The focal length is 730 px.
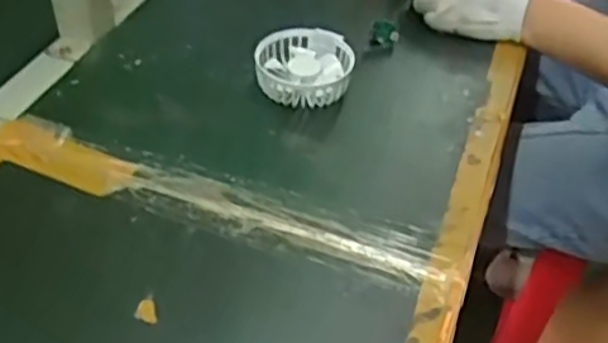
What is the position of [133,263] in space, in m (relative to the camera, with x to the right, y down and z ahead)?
(-0.122, 0.066, 0.525)

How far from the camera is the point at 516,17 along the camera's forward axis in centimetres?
74.7

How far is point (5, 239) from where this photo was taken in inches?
21.03

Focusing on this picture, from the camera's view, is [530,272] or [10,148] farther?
[530,272]

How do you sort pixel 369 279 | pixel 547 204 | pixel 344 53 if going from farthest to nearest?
1. pixel 547 204
2. pixel 344 53
3. pixel 369 279

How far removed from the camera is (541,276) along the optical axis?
1173 mm

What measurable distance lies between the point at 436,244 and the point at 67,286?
0.881 feet

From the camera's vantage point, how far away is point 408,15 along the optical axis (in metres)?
0.792

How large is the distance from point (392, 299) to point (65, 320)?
224 millimetres

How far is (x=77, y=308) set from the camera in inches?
19.65

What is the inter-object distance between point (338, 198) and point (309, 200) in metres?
0.025

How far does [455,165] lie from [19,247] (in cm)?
35.7

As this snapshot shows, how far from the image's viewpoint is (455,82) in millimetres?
717

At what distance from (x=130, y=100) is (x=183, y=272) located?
210 millimetres

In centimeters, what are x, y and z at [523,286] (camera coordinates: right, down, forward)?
(36.3, 19.0, 119.7)

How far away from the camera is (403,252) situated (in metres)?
0.543

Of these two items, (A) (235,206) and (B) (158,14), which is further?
(B) (158,14)

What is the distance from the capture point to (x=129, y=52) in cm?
70.7

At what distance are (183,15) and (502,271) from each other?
0.707m

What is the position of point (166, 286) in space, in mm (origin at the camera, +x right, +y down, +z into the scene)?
(-96, 80, 511)

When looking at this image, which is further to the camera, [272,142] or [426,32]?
[426,32]

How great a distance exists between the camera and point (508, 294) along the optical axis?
3.961ft

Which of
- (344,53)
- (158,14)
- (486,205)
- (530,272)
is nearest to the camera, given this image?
(486,205)
